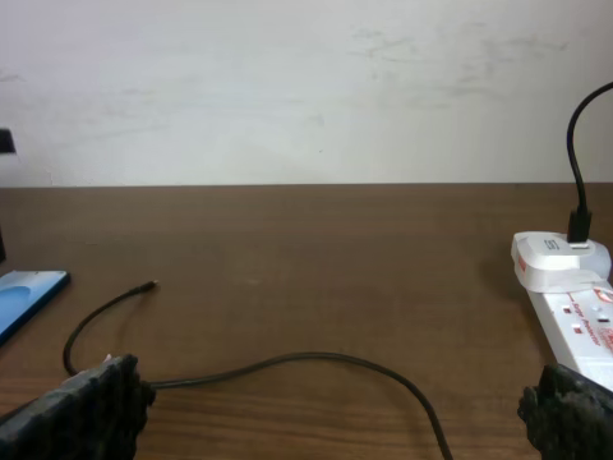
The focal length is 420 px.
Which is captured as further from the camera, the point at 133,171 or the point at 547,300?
the point at 133,171

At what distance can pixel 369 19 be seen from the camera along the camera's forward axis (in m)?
0.52

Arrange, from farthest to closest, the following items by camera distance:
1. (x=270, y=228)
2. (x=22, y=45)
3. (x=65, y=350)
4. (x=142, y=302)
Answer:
(x=22, y=45), (x=270, y=228), (x=142, y=302), (x=65, y=350)

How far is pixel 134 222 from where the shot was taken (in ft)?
1.89

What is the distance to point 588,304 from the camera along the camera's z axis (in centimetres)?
31.1

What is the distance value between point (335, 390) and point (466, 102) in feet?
1.39

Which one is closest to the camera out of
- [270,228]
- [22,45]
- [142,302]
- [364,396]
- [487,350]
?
[364,396]

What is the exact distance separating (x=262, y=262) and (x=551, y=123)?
1.401 feet

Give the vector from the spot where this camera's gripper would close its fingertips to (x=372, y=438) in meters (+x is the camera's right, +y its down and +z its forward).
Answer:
(0.035, 0.100, 0.169)

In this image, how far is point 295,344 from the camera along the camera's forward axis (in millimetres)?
345

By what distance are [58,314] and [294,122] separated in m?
0.37

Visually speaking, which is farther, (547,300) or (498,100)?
(498,100)

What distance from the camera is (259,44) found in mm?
553

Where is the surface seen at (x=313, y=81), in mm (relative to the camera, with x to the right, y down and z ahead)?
(11, -202, 563)

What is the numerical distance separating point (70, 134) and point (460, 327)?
63.1 cm

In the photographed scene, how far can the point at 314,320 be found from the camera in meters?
0.37

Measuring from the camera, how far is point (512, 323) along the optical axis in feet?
1.11

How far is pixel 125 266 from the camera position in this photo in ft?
1.57

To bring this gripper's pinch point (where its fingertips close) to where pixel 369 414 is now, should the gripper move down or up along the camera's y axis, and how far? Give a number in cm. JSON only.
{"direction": "down", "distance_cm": 9.2}

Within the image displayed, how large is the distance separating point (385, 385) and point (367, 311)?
0.08 meters

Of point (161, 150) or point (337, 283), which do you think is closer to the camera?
point (337, 283)

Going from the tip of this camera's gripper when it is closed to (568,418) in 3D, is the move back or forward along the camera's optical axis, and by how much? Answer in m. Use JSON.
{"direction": "back", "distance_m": 0.018}

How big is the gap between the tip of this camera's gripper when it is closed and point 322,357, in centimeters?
24.5

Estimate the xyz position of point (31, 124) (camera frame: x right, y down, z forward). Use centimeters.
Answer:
(-42.0, -16.2, 66.7)

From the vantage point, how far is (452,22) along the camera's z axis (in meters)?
0.50

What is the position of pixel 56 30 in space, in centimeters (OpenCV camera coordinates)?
(-33.9, -27.3, 59.0)

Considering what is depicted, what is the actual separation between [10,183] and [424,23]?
2.296 ft
